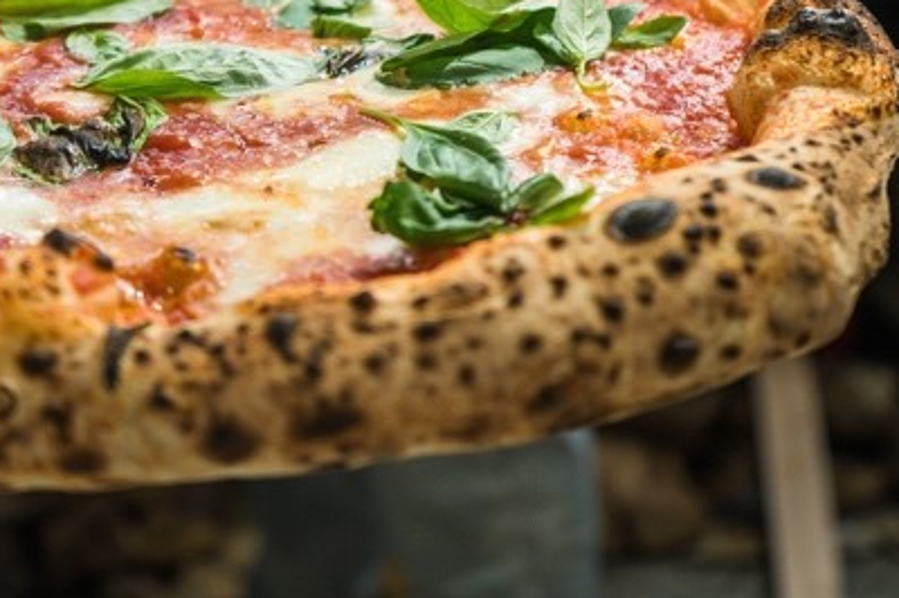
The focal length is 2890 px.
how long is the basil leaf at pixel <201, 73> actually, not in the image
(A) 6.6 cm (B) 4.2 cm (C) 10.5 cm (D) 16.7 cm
A
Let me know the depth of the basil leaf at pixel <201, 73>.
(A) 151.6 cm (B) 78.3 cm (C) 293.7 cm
B
